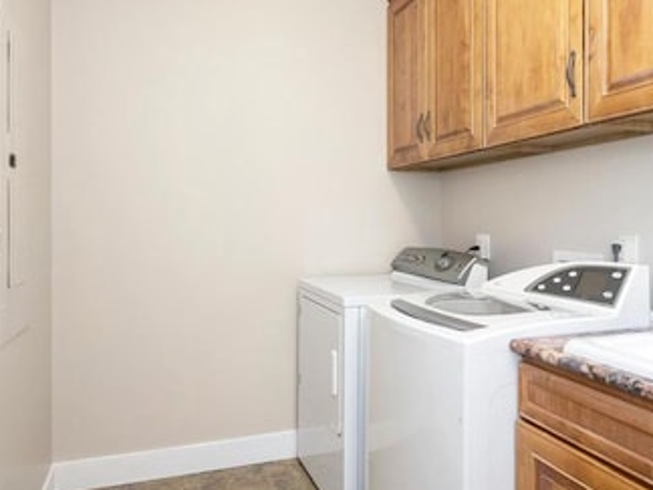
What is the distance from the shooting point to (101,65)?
2.36 metres

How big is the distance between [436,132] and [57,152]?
167 centimetres

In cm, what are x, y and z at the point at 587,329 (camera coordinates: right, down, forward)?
(72, 23, 141)

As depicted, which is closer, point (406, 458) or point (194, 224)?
point (406, 458)

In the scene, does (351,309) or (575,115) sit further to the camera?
(351,309)

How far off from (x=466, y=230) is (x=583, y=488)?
64.9 inches

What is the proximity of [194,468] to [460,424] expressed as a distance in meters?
1.70

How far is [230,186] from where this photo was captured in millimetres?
2570

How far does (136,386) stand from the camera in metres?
2.47

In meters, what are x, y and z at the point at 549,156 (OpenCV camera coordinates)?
(0.91, -0.36, 2.07)

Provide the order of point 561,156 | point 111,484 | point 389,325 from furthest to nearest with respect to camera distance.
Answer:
point 111,484, point 561,156, point 389,325

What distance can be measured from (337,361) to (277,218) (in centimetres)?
88

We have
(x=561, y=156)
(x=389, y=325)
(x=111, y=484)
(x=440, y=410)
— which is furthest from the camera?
(x=111, y=484)

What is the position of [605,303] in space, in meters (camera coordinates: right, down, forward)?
(0.81, 0.17, 1.48)

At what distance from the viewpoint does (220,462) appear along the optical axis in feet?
8.45

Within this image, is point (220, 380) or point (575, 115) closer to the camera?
point (575, 115)

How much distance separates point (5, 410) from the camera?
1.63 meters

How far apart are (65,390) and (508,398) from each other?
195 cm

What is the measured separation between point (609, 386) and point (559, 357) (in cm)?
13

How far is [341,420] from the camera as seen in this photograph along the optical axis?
6.75 feet

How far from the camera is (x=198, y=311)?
255 cm

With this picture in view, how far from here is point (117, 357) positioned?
2.44 metres

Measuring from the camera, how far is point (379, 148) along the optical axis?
2794mm
